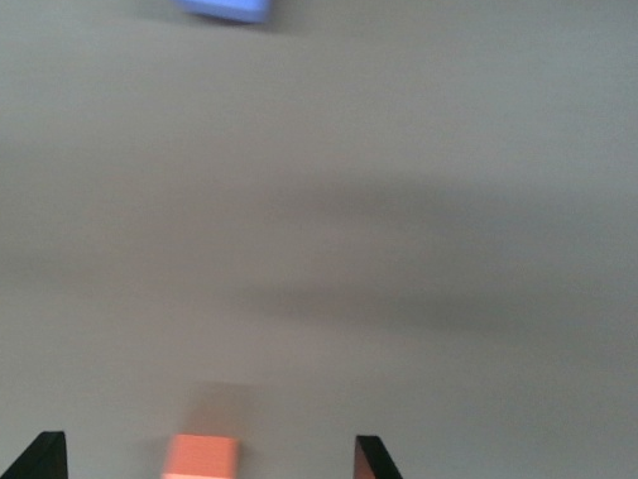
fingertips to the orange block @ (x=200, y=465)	13.2 inches
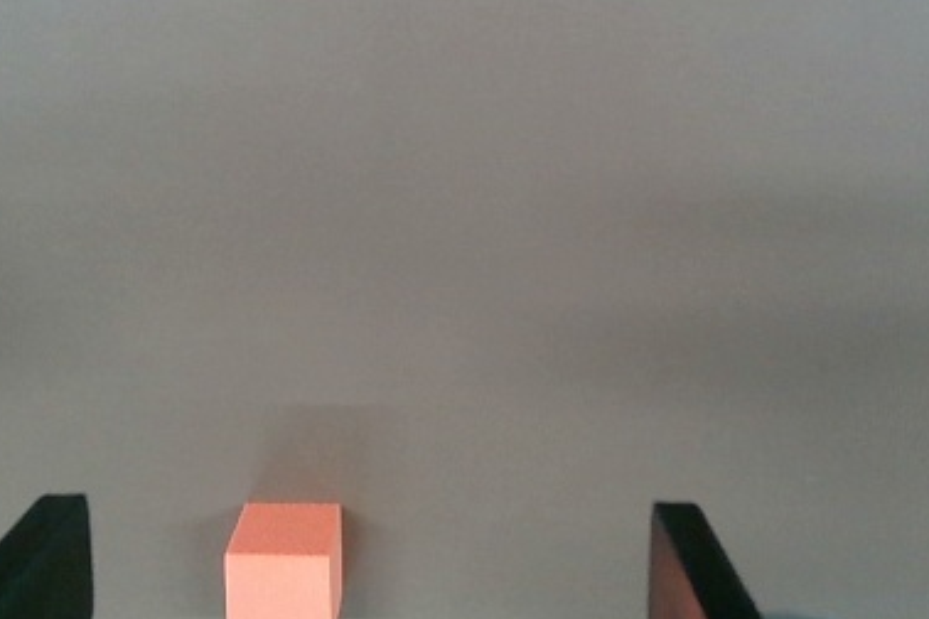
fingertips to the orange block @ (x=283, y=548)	16.6 inches
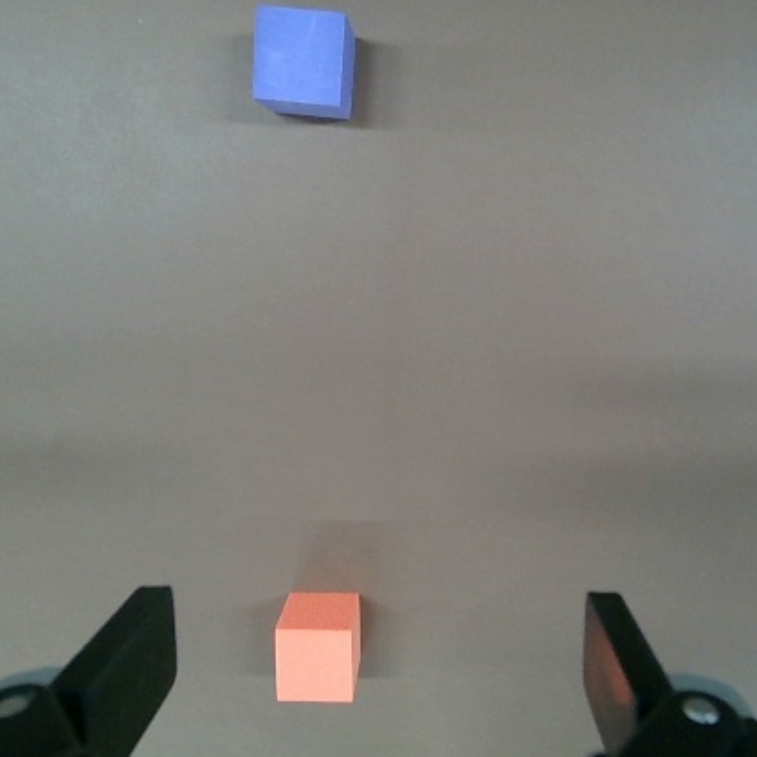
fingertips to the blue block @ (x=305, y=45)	16.2 inches
